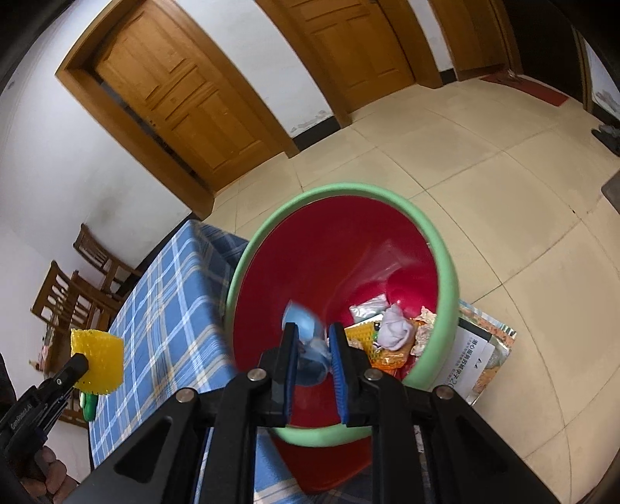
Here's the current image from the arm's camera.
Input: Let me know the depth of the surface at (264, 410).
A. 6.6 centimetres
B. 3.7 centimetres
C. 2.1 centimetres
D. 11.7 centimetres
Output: A.
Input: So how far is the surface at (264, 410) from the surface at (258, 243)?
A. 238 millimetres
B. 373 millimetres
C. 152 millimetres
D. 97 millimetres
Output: A.
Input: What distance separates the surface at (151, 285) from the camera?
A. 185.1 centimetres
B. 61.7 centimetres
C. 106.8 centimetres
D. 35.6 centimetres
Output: D.
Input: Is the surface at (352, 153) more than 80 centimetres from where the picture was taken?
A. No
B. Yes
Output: B.
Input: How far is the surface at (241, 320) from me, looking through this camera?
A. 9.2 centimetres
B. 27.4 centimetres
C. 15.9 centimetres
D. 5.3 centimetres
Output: B.
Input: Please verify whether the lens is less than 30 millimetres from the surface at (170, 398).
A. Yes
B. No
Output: B.
